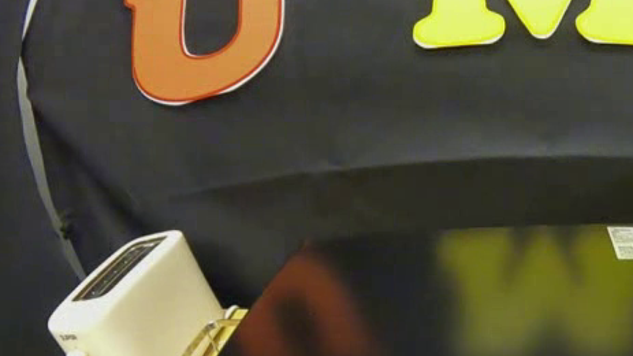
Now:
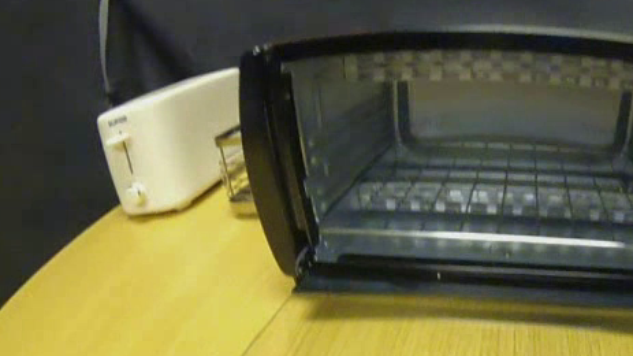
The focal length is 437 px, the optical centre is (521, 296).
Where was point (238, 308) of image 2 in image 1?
out of view
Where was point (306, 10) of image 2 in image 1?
[242, 136]
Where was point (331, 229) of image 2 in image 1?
out of view
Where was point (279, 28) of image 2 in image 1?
[217, 161]
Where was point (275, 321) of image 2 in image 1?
out of view
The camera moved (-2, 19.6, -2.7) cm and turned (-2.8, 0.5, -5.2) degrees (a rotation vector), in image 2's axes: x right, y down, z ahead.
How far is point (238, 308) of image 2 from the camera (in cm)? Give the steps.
Same point in image 1: out of view, so can't triangulate
Depth: about 26.2 cm
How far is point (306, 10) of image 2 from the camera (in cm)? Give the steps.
Same point in image 1: (242, 136)
Lens distortion: too large to triangulate
Depth: about 45.9 cm
